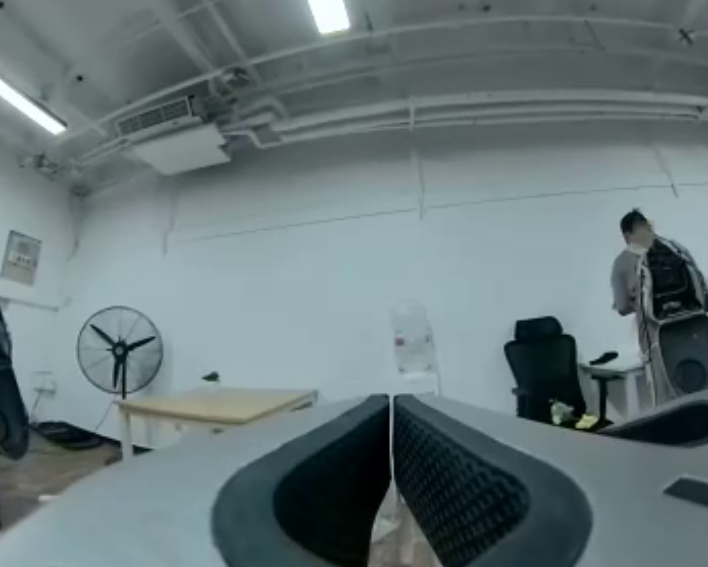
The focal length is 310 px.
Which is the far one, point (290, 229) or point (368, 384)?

Point (290, 229).

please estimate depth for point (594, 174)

2.08 metres.

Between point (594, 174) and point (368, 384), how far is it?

2.58 metres.

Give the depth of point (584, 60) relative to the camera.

2.03 metres.

